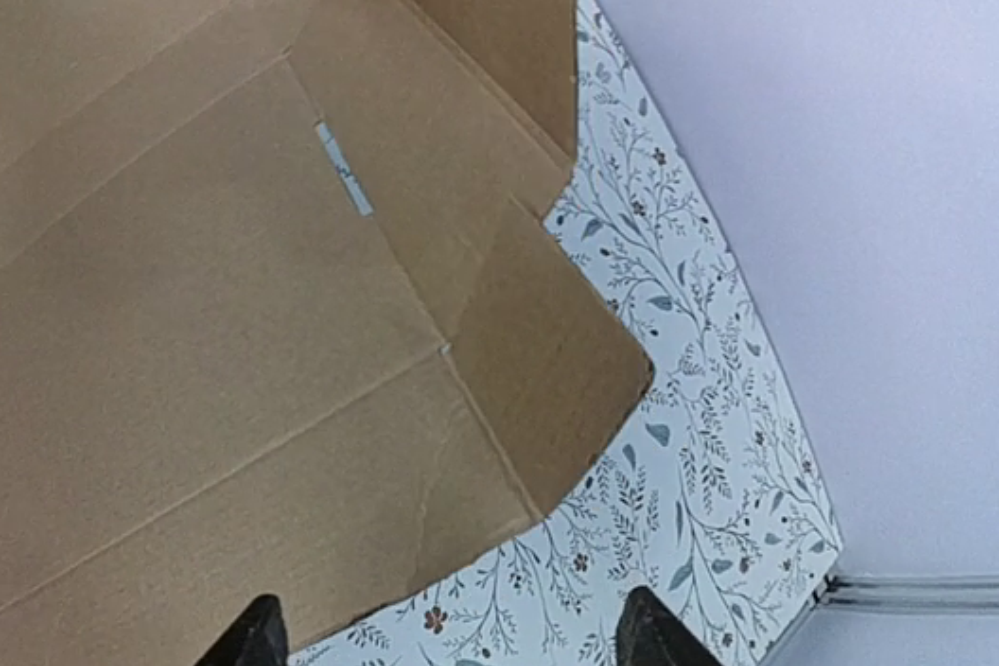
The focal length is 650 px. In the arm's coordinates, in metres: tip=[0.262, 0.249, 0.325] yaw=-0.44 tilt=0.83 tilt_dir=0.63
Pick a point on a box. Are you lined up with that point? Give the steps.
Box: pixel (203, 385)
Going straight down, the gripper lands at: (305, 557)
Offset right in the picture ≈ -0.024 m
Offset up in the picture ≈ 0.053 m
Picture right, in the arm's axes = (cos(yaw), sin(yaw)) = (cos(-0.44), sin(-0.44)) = (0.905, -0.426)
Picture up, in the arm's axes = (-sin(yaw), cos(yaw)) = (0.426, 0.905)
Move = offset right × picture right + offset up × picture up = -0.024 × (0.905, -0.426) + 0.053 × (0.426, 0.905) = (0.001, 0.058) m
Goal = tip + move = (0.262, 0.249) + (0.001, 0.058) = (0.263, 0.307) m
Length of the move = √(0.001² + 0.058²) = 0.058 m
Lined up (within 0.02 m)? 0.058 ≥ 0.02, so no
